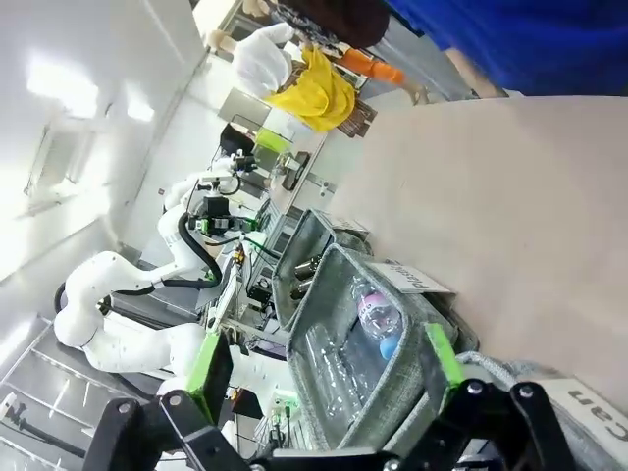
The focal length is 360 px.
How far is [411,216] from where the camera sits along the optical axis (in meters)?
0.590

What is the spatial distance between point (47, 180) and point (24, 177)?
34.5 cm

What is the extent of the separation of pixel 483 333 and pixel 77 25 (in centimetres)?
272.4

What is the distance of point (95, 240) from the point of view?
3521 millimetres

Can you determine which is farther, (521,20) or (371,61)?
(371,61)

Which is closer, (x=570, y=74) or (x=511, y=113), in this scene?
(x=570, y=74)

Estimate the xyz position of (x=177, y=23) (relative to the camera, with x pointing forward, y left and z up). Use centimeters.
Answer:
(325.3, 155.1, 247.3)

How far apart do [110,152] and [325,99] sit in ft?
7.719

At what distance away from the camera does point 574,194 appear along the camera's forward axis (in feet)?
0.979

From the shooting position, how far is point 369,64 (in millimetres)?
2486

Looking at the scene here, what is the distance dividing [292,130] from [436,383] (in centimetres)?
541.3

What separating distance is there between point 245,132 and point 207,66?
1.268 metres

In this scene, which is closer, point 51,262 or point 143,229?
point 51,262

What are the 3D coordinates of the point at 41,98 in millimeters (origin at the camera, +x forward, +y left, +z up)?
(1691, 1786, 942)

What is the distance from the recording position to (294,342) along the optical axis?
609 millimetres

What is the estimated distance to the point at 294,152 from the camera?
2422 millimetres

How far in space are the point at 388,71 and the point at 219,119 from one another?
326.2cm

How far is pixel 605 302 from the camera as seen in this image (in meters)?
0.228

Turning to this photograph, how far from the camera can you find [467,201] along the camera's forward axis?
465mm

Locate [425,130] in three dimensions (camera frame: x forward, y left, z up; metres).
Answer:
(0.660, -0.220, 0.224)

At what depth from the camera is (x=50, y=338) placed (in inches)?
100.82

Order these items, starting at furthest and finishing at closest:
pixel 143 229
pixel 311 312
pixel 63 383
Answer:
pixel 143 229 → pixel 63 383 → pixel 311 312

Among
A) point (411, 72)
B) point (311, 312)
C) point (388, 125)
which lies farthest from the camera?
point (411, 72)
